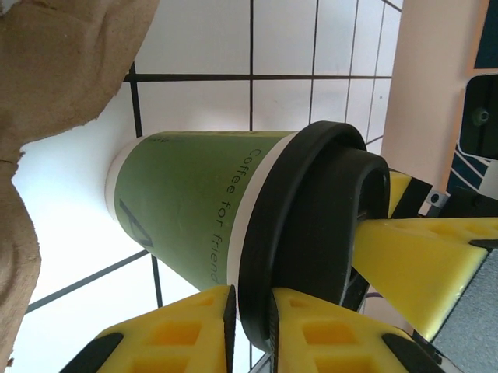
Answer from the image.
the black lid at (311, 233) vert. offset from the tool axis, wrist cam: Up 0.022m.
camera-to-black lid at (311, 233) distance: 0.087m.
the black lid at (311, 233) lateral position vs fingertips: Right 0.017m.
